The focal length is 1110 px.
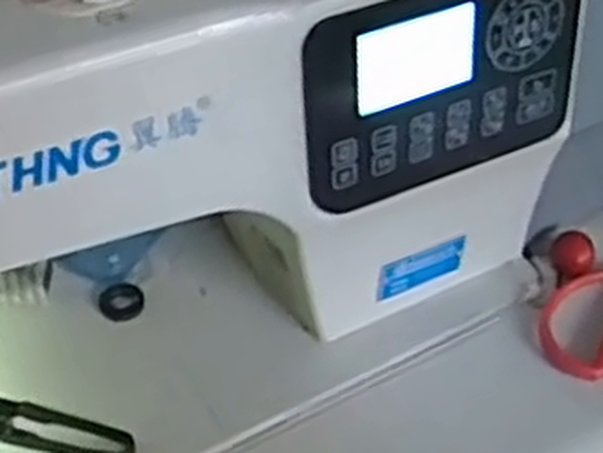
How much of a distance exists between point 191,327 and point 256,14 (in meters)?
0.23

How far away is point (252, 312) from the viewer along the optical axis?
25.12 inches

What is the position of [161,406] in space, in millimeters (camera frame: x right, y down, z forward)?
(-74, 96, 593)

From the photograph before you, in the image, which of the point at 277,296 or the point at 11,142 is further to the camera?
the point at 277,296

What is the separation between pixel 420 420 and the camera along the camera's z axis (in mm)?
573

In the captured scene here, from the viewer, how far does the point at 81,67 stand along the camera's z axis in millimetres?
438

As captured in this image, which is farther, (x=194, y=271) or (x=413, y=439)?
(x=194, y=271)

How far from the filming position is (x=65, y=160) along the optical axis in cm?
44.8

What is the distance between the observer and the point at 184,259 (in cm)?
65.8

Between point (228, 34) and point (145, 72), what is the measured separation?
0.119 feet

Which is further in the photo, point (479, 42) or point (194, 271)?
point (194, 271)

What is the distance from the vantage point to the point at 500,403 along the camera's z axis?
1.920ft

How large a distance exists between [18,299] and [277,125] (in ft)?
0.72

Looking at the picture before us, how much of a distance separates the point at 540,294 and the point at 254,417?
187 millimetres

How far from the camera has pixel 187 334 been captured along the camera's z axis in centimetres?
62.5

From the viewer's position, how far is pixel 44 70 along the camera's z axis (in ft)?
1.43

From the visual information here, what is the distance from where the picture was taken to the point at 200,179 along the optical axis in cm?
48.5

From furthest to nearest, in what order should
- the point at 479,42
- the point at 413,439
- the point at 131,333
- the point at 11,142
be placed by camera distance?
the point at 131,333, the point at 413,439, the point at 479,42, the point at 11,142

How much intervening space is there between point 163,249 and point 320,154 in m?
0.18

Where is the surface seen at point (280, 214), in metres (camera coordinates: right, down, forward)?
(-0.010, -0.006, 0.516)

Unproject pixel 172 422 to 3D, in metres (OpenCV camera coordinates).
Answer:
(-0.068, 0.103, 0.586)

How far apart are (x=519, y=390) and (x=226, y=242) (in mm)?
196

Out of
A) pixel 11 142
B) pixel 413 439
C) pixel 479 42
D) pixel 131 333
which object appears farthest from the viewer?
pixel 131 333
